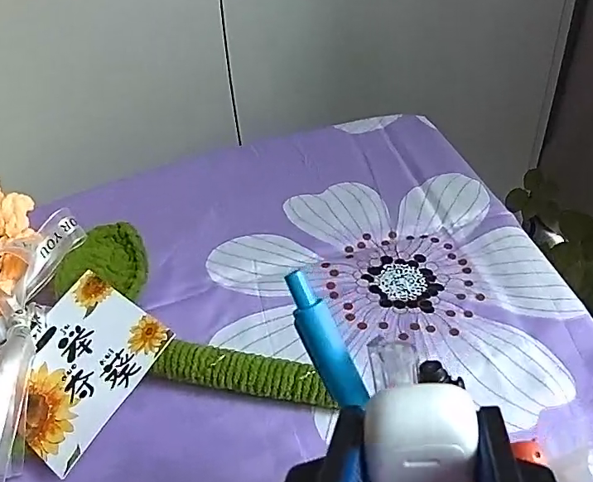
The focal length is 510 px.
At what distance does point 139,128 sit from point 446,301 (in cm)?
49.0

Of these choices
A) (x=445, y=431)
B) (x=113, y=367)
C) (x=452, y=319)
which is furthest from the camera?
(x=452, y=319)

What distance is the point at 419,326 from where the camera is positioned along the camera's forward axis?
12.14 inches

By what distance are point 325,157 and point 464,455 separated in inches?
14.77

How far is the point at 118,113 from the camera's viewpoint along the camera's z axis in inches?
24.64

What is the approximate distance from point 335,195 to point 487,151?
1.767ft

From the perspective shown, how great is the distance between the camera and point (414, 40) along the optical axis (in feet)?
2.195

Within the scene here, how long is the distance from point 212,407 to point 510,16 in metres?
0.687

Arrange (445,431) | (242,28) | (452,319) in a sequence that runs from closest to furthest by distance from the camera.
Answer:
(445,431) < (452,319) < (242,28)

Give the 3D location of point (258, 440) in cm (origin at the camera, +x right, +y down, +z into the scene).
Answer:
(-2.4, 10.7, 26.5)

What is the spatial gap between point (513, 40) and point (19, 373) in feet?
2.510

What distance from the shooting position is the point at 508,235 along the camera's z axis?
0.355 metres

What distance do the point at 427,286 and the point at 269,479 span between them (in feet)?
0.541

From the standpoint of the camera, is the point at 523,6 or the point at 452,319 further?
the point at 523,6

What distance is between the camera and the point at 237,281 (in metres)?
0.354

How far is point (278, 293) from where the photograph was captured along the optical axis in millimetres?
341

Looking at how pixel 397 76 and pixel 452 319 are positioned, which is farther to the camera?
pixel 397 76

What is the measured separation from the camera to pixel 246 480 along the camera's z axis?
24.8 cm

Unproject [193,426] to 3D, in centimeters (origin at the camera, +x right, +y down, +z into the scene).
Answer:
(-6.3, 10.3, 27.6)

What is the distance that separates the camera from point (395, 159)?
44.0 cm

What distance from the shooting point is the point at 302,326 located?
14.5cm

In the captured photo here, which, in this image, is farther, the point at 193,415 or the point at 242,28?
the point at 242,28

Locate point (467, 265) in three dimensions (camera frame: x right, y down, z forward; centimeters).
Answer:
(11.9, 1.6, 34.2)
